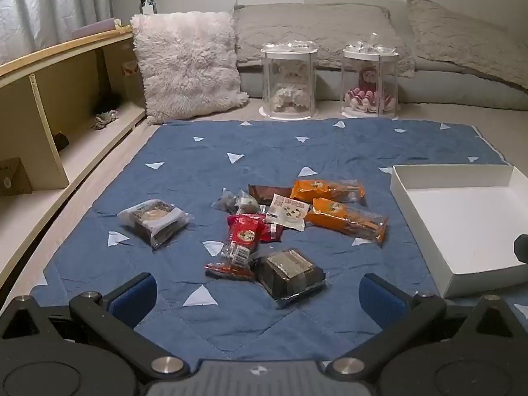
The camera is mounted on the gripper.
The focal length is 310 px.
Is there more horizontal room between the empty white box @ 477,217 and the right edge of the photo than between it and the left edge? No.
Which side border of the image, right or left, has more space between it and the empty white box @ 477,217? Left.
